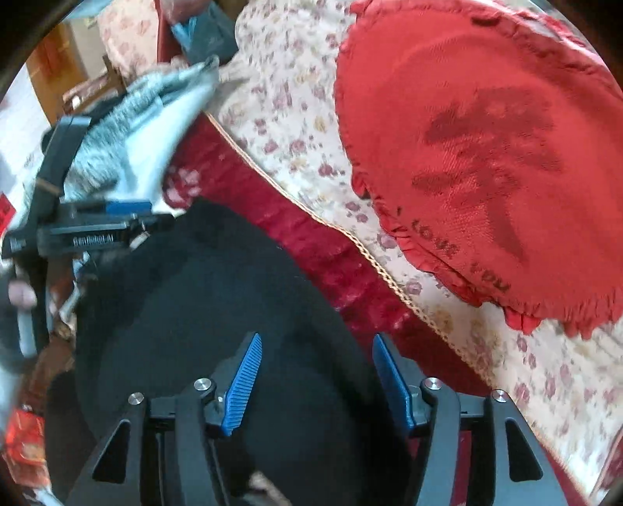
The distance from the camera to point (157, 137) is 0.275 m.
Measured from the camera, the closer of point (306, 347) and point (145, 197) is point (306, 347).
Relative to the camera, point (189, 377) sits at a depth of 0.134 m.
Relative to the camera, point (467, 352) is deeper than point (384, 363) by 0.072 m.
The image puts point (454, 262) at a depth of 0.194 m.
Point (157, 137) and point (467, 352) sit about 0.493 m from each other.
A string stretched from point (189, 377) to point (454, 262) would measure 0.234 m.
